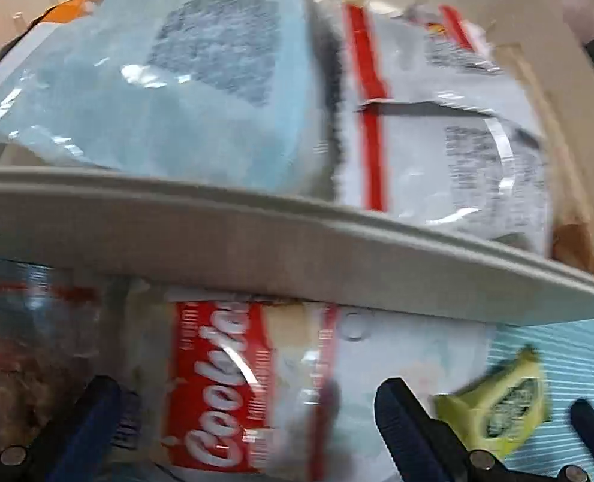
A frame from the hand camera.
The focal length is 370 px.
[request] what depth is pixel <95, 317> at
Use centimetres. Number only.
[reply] 10.1
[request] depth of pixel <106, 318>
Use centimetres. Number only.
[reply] 10.2
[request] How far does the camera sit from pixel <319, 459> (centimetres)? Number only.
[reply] 10.8
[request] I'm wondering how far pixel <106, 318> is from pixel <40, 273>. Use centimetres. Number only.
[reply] 2.8
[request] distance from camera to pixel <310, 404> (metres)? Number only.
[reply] 0.111
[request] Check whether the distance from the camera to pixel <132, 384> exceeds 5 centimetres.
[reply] Yes.
